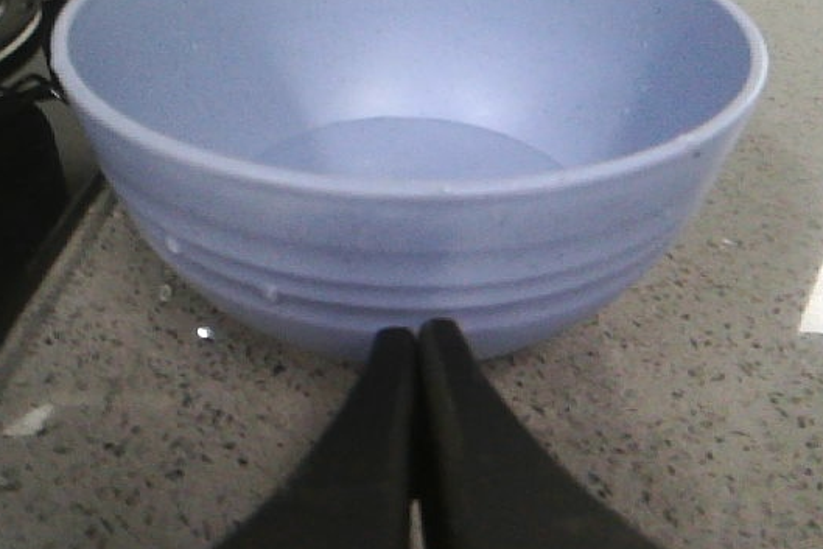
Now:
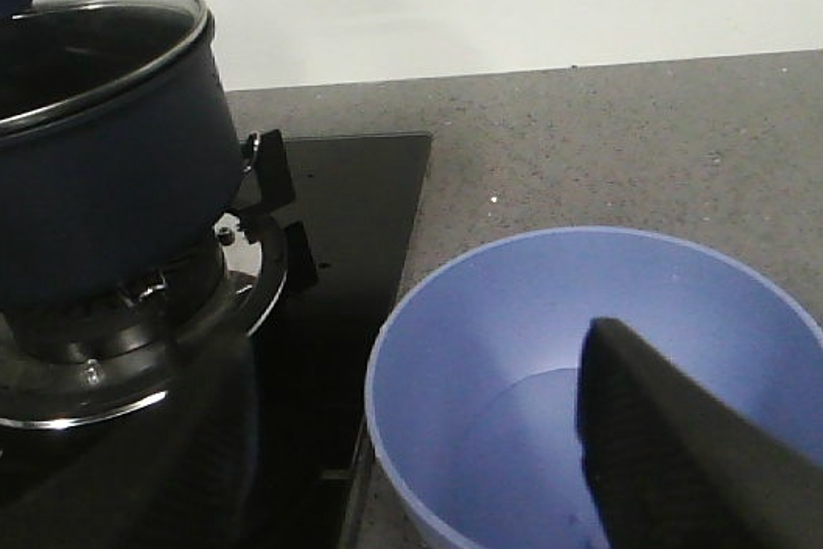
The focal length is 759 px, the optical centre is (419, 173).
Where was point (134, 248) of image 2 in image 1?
out of view
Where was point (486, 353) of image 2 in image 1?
[281, 84]
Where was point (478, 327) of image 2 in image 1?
[273, 42]
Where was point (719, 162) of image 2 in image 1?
out of view
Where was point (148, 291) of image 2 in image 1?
out of view
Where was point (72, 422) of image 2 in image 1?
out of view
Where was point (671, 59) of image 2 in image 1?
out of view
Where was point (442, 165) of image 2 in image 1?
out of view
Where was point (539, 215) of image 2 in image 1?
hidden
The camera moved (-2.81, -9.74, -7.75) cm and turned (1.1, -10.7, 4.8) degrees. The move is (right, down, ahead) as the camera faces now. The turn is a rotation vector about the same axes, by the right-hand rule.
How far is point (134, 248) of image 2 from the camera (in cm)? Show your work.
Same point in image 1: out of view, so can't triangulate
Depth by eye ≈ 32.4 cm
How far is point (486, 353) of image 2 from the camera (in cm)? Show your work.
Same point in image 1: (281, 84)
Lens distortion: small
Corrected for the turn = (281, 84) rotated by (-1.1, 10.7, -4.8) degrees = (418, 106)
Disparity in y = 106 − 353 = -247 px
Pixels from centre = 106 − 173 = -67 px
Depth = (focal length × move down − pixels from centre × move ahead) ÷ disparity = (759 × (-9.74) − (-67) × (-7.75)) ÷ (-247) = (-7392.66 − 519.25) ÷ (-247) = -7911.91 ÷ (-247) = 32.0 cm
